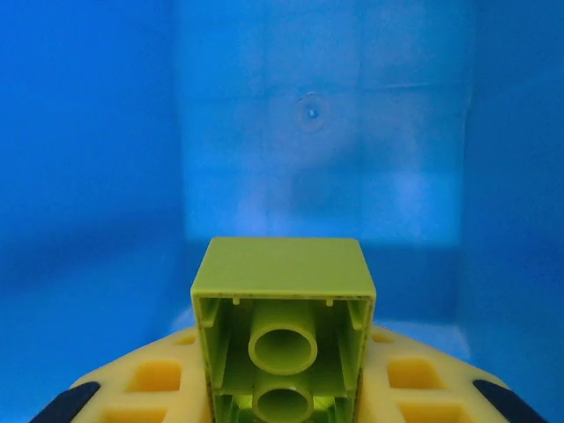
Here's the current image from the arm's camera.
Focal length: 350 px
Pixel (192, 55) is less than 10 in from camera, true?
Yes

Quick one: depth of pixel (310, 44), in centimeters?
The depth is 14.8 cm.

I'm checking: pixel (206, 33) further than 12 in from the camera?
No

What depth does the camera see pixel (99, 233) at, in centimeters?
It's about 11.4 cm away.

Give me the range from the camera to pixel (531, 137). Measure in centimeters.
The camera is 9.7 cm from pixel (531, 137).

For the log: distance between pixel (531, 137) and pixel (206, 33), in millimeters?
I'd say 134 mm.

